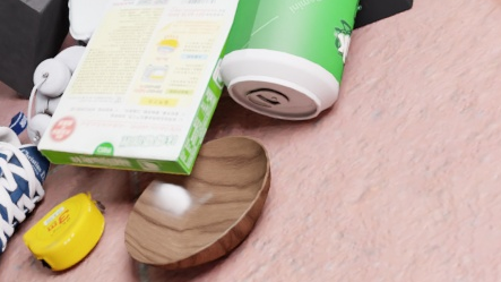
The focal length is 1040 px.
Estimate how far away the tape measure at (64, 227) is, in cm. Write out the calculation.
Edges: (38, 260), (101, 204)
Real span ≈ 6.6 cm
Span in the image = √((101 - 38)² + (260 - 204)²) = 84 px
Depth = focal length × real span / span in the image = 1040 × 6.6 / 84 = 81.7 cm
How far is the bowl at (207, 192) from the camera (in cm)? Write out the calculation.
Edges: (132, 258), (269, 159)
Real span ≈ 11.8 cm
Span in the image = √((269 - 132)² + (258 - 159)²) = 169 px
Depth = focal length × real span / span in the image = 1040 × 11.8 / 169 = 72.6 cm
